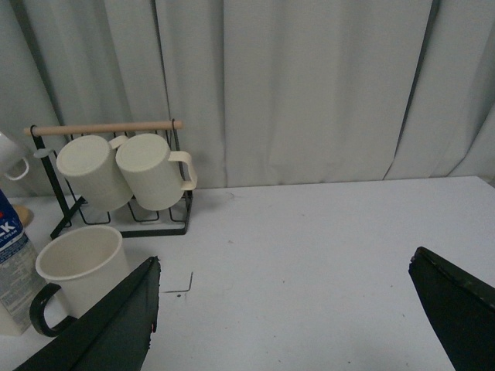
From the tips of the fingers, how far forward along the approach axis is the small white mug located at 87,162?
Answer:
300 millimeters.
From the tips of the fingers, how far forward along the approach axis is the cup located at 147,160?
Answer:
306 millimeters.
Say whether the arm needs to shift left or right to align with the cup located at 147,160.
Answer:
Left.
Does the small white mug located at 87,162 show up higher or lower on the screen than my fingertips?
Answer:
Higher.
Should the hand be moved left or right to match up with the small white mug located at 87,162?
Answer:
Left.
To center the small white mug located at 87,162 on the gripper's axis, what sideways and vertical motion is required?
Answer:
Left by 227 millimeters / down by 107 millimeters.
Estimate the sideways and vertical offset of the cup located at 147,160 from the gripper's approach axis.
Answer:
Left by 146 millimeters / down by 106 millimeters.
